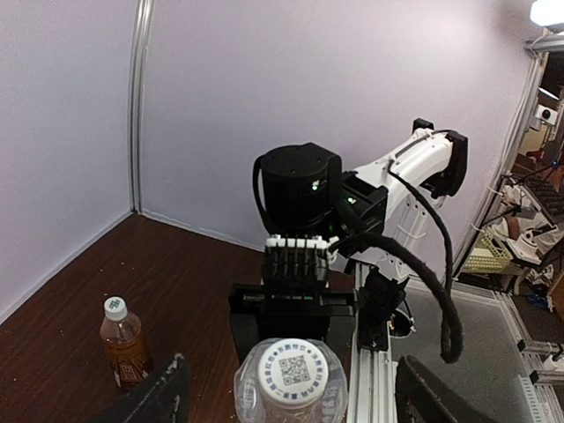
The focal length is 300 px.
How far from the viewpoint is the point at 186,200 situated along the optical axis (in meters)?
0.868

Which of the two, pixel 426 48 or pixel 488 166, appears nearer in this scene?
pixel 426 48

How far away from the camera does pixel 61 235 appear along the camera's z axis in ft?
1.939

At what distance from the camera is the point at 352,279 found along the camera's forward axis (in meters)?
0.795

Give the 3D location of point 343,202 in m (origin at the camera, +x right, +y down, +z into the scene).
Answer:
(0.051, -0.017, 0.279)

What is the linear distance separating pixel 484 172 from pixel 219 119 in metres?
0.705

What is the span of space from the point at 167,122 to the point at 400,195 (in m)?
0.686

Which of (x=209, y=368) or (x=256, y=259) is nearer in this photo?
(x=209, y=368)

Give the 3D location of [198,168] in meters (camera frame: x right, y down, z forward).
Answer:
(-0.260, -0.147, 0.813)

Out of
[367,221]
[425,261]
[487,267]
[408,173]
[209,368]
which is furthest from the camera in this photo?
[487,267]

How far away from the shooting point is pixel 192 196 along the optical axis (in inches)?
33.72

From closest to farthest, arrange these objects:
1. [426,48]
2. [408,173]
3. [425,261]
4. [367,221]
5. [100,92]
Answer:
[367,221]
[408,173]
[426,48]
[100,92]
[425,261]

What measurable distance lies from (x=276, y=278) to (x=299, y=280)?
0.012 metres

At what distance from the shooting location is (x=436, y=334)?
2.068ft

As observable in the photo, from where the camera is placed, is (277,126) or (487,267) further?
(487,267)

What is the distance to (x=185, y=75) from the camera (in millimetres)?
699

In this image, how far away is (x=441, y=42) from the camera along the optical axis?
539 millimetres

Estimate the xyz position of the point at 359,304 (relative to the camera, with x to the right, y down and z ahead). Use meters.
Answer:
(0.164, 0.197, 0.662)

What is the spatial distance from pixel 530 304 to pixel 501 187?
7.305 ft

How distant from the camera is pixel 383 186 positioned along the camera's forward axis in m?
0.322

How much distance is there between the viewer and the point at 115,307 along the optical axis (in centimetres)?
33.0

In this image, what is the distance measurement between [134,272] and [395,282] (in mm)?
584

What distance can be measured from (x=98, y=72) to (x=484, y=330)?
1.215 m
